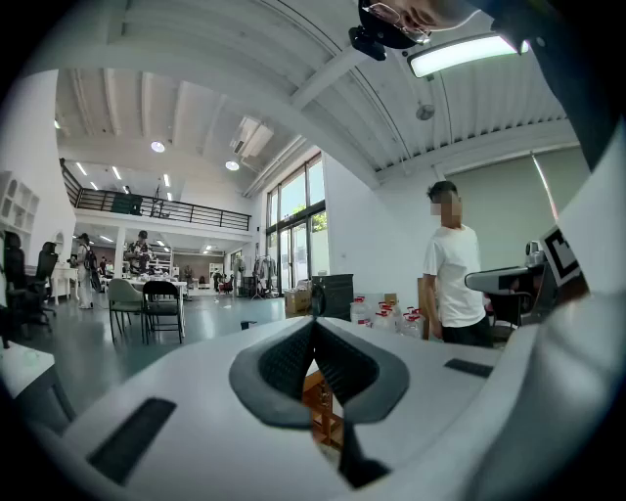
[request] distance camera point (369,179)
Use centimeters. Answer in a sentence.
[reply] Seen from the camera, point (369,179) lies at a depth of 221.5 cm.
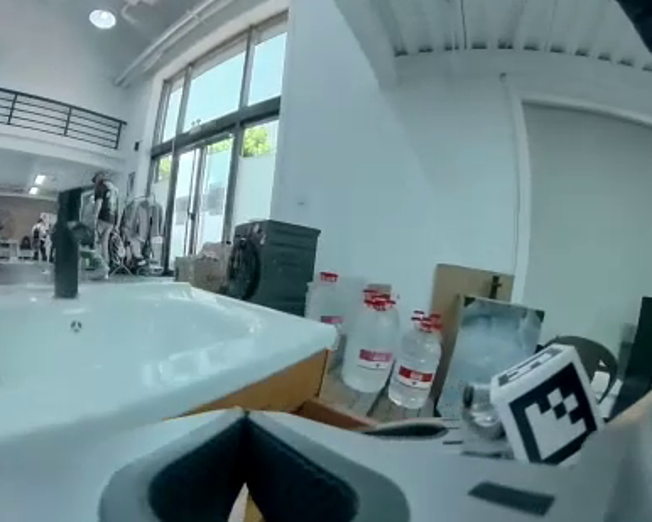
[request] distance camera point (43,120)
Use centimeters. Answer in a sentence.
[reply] Seen from the camera, point (43,120) lies at a depth of 270.4 cm.
